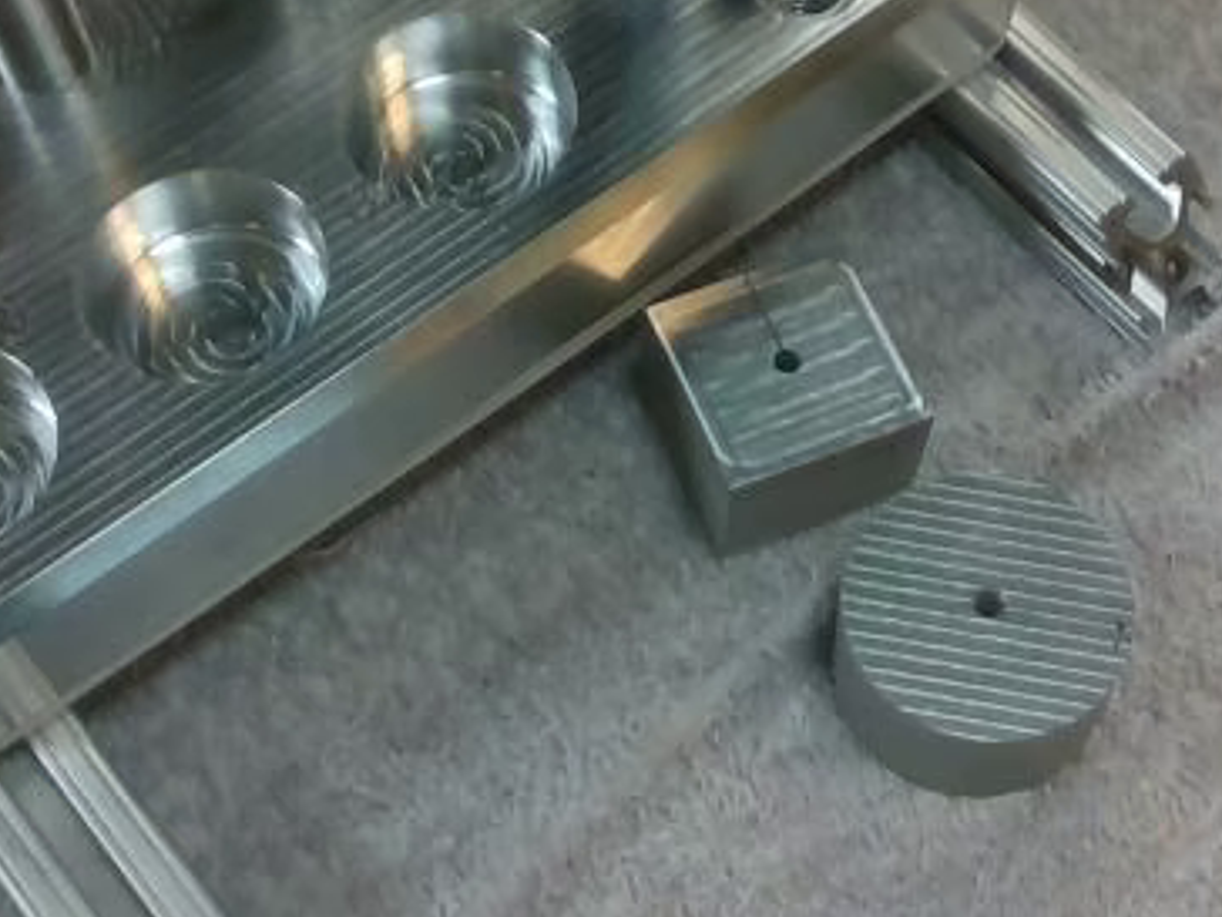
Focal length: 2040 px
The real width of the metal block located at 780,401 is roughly 4.3 cm.
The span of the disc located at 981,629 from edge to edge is 4.9 cm.
